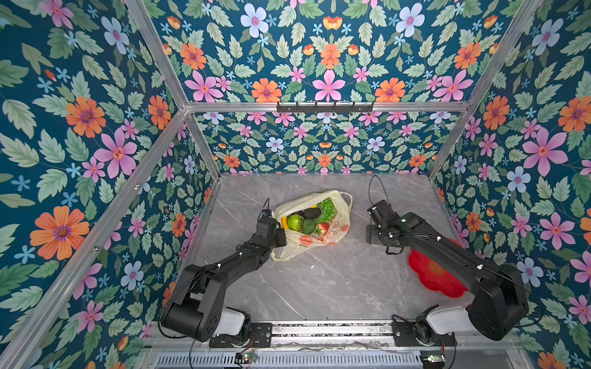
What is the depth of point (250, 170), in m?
1.25
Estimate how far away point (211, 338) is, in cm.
74.9
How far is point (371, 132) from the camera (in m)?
1.07
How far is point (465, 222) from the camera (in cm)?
101.1
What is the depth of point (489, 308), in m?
0.42
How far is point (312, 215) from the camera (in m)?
1.01
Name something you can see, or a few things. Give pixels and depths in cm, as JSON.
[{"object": "white vent grille", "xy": [166, 360], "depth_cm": 71.5}]
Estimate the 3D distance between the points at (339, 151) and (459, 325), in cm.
84.8
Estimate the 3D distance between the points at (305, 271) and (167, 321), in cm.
53.1
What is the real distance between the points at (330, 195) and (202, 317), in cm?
67.9
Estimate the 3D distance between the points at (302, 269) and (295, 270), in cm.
3.0
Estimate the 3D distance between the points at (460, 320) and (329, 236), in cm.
52.5
